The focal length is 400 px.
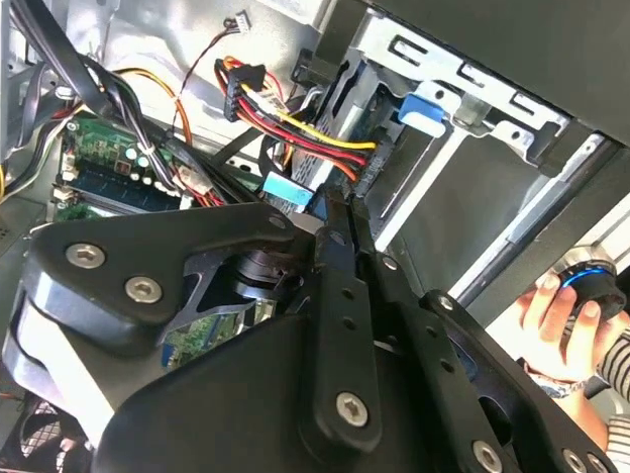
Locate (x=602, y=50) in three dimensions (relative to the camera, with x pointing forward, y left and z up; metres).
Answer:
(0.120, -0.087, 0.056)

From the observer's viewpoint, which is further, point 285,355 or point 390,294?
point 390,294

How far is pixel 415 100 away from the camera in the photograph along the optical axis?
0.475 feet

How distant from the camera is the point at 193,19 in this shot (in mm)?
261

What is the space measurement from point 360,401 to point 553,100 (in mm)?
118

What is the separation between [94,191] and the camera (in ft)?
0.923

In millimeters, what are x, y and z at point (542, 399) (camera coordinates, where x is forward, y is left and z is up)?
(93, -53, -38)

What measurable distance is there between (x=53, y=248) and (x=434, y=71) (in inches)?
4.52

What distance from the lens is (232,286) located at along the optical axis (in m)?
0.114

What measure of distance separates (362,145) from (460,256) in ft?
0.350

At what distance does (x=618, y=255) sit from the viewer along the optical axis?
1.353ft

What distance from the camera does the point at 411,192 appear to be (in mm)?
169

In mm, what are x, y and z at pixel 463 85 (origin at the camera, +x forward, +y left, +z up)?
(129, -48, 49)

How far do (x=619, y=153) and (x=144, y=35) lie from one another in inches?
10.82

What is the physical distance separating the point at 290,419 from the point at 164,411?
0.064 feet

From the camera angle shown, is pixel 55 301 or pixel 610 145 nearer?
pixel 55 301

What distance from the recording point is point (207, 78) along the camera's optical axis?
283mm

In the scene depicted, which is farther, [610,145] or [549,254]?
[549,254]

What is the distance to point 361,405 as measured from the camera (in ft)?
0.213

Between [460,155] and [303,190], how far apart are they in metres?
0.127

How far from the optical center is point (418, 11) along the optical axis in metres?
0.111

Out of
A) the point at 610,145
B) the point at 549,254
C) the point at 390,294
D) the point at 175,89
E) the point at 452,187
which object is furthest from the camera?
the point at 175,89

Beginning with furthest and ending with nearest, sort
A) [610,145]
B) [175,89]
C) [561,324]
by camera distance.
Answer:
[561,324] > [175,89] > [610,145]
